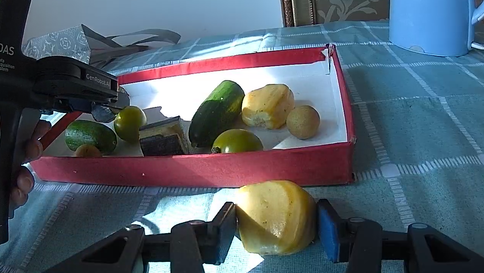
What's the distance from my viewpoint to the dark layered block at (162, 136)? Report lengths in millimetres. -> 211 millimetres.
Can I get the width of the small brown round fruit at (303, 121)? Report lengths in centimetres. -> I'd estimate 2.7 centimetres.
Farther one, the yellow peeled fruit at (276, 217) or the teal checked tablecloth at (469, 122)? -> the teal checked tablecloth
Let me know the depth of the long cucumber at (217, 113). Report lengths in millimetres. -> Approximately 240 millimetres.
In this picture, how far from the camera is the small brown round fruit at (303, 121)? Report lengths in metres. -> That's 0.223 metres.
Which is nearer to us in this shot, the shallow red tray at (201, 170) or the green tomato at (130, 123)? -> The shallow red tray is nearer.
